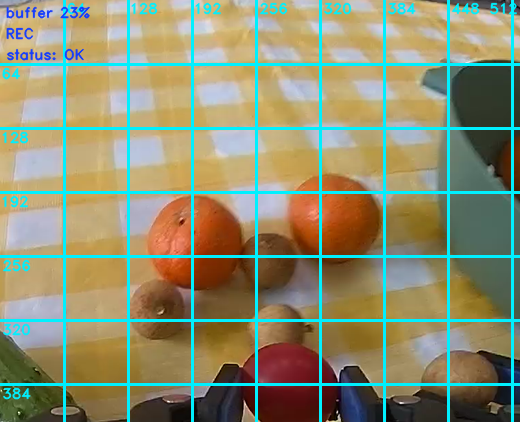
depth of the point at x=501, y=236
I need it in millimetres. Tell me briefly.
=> Somewhere near 208 mm.
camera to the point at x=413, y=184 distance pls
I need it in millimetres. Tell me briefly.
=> 320 mm or so.
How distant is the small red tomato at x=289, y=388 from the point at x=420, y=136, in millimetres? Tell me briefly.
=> roughly 269 mm
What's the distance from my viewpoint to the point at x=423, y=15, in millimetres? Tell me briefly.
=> About 541 mm.
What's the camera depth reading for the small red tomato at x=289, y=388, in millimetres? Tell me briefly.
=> Close to 137 mm.
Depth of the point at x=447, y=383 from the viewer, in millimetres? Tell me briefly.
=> 156 mm, roughly.
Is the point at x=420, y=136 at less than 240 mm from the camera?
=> Nope.
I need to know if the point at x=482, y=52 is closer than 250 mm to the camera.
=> Nope.
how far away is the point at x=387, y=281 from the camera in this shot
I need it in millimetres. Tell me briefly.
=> That's 260 mm.
